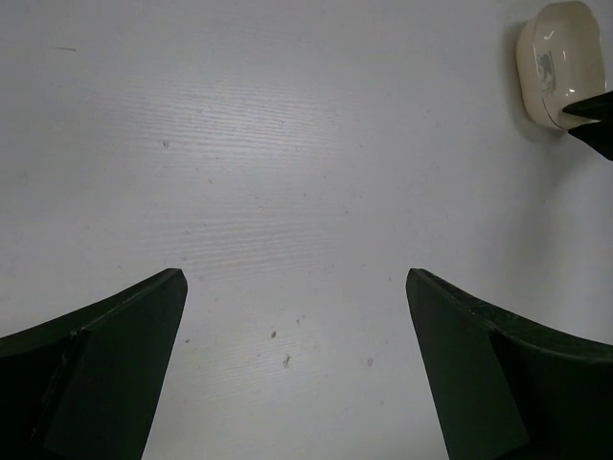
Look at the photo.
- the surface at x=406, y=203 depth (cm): 37.4
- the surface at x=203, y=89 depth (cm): 28.0
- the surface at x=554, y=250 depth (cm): 49.5
